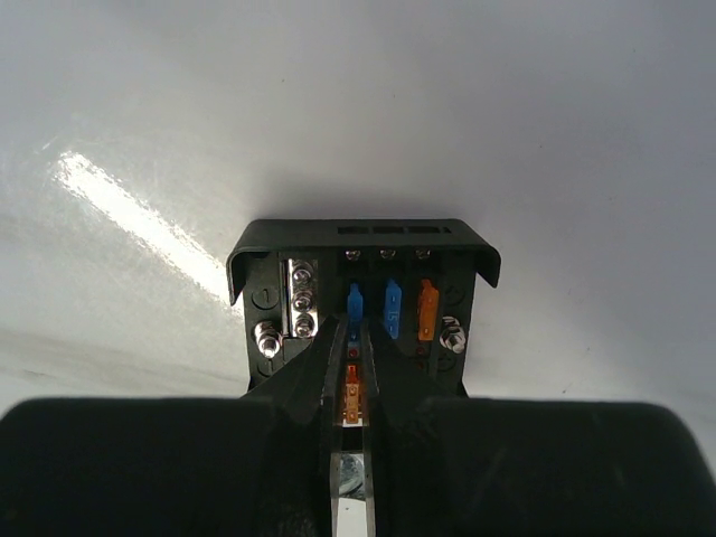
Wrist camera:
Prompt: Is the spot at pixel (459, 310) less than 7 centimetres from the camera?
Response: No.

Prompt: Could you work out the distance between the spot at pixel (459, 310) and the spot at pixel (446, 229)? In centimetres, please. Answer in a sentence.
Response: The real-world distance between the spot at pixel (459, 310) and the spot at pixel (446, 229) is approximately 2.8 centimetres.

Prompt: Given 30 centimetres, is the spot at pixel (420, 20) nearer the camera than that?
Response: Yes.

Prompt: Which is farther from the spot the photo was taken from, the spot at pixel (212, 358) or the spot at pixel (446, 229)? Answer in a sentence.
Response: Of the pair the spot at pixel (212, 358) and the spot at pixel (446, 229), the one farther out is the spot at pixel (212, 358).

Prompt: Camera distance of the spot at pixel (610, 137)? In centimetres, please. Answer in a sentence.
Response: In this image, the depth of the spot at pixel (610, 137) is roughly 16.2 centimetres.

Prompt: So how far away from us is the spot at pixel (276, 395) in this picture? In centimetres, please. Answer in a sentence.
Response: The spot at pixel (276, 395) appears at a camera distance of 7.9 centimetres.

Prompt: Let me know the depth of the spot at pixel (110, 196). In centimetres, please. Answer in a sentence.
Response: The estimated depth of the spot at pixel (110, 196) from the camera is 15.7 centimetres.

